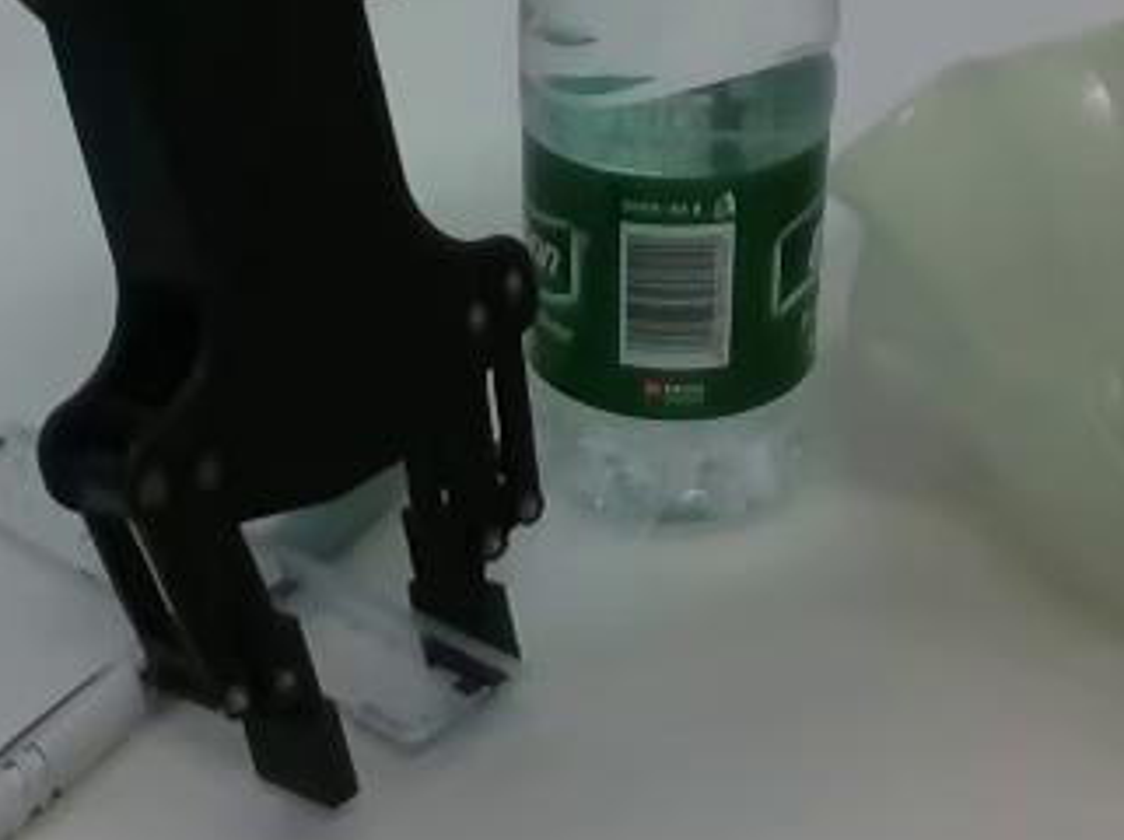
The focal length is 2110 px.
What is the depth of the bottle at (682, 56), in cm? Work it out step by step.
Physical span ≈ 5.6 cm
Edge pixels: (523, 56), (831, 56)
Span in the image = 831 − 523 = 308 px
Depth = focal length × physical span ÷ span in the image = 2110 × 5.6 ÷ 308 = 38.4 cm
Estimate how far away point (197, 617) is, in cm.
31.6
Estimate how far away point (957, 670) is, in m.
0.387
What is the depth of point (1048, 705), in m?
0.378
